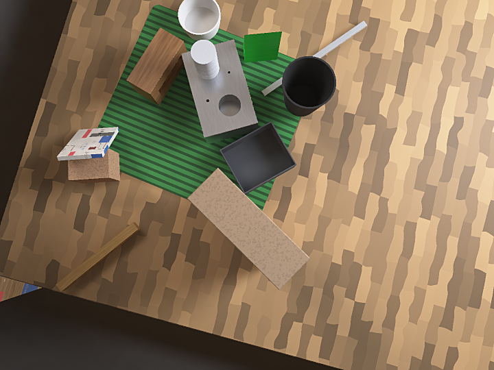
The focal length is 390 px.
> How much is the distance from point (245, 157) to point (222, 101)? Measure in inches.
4.4 inches
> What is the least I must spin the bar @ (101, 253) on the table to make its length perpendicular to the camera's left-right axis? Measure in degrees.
51 degrees
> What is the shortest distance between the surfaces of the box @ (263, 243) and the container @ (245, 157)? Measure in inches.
0.3 inches
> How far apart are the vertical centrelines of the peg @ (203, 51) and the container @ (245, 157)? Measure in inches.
7.1 inches
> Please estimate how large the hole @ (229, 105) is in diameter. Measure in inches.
1.6 inches
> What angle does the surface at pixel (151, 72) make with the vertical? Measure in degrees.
90 degrees
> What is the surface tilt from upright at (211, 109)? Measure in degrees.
90 degrees
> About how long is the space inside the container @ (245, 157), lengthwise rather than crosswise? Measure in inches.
4.1 inches
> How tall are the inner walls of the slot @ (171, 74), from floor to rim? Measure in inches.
0.3 inches
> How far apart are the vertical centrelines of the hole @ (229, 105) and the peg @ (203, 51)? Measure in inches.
3.1 inches
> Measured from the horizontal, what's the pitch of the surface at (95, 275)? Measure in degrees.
0 degrees
